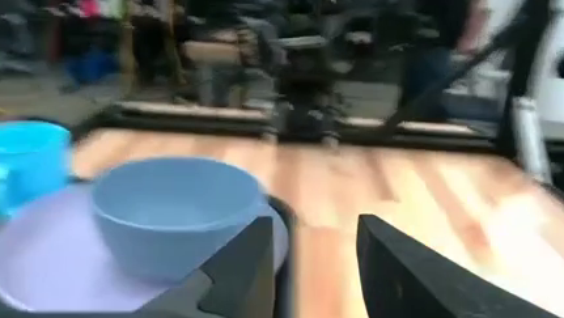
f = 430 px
Tell me the distance from the viewpoint to the bowl at 177,212.
A) 0.43 m
B) 0.69 m
A
Need the camera-distance difference: point 33,68 minus point 299,250.
A) 1.67 m
B) 0.36 m
C) 0.77 m
D) 3.60 m
D
I'm trying to figure out if point 355,20 or point 41,11 is closer to the camera. Which?
A) point 41,11
B) point 355,20
B
From where this photo was taken, how far away is point 54,89?
A) 3.96 m
B) 6.46 m
C) 2.43 m
D) 1.49 m
A
Is point 312,227 nearer to the point the photo was taken from than point 60,38?
A) Yes
B) No
A
